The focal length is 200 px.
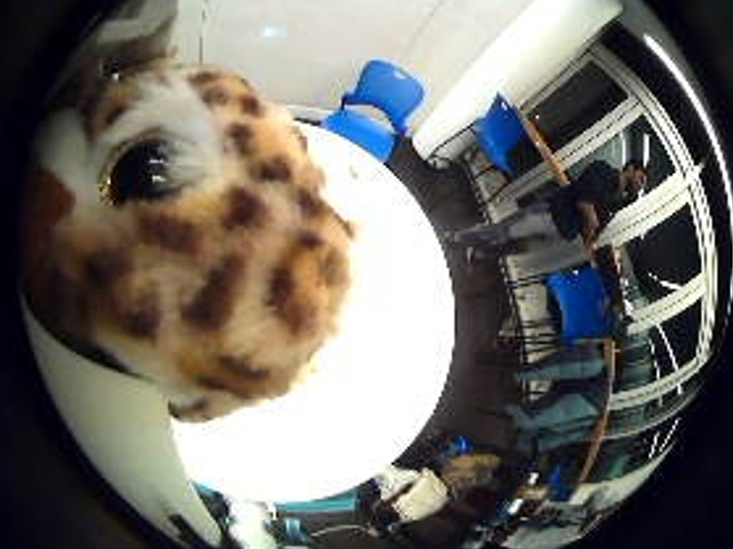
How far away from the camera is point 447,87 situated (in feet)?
4.010

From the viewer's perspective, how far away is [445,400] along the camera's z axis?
1333 mm

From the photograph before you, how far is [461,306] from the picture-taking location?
5.401ft

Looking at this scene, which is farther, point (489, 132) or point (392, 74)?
point (489, 132)

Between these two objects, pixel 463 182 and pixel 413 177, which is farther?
pixel 463 182

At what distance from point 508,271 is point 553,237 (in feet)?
4.578

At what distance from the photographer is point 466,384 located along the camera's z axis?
145.2 centimetres

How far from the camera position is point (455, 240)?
4.962 feet

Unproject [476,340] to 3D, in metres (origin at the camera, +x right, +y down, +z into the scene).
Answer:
(0.988, 0.628, 1.622)

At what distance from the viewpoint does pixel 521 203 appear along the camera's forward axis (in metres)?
1.944

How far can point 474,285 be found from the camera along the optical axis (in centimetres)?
179.2

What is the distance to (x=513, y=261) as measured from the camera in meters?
2.179

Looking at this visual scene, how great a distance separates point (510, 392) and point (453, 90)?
3096 millimetres

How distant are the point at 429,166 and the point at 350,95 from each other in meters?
1.310

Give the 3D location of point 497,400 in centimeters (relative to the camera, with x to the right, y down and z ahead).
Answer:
(126.3, 131.2, 154.4)

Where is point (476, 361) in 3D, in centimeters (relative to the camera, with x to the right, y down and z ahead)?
(96.5, 80.7, 156.0)

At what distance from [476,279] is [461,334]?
617 mm

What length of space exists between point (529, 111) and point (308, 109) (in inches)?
97.65

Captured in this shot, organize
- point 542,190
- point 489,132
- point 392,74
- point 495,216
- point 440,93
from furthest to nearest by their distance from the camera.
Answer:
point 495,216
point 542,190
point 440,93
point 489,132
point 392,74

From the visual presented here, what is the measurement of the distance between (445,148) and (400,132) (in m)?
0.880

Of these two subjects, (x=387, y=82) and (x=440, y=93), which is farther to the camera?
(x=440, y=93)

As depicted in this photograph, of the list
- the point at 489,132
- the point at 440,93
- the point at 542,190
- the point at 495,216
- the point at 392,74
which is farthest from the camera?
the point at 495,216

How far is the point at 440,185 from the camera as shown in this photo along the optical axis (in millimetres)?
1922
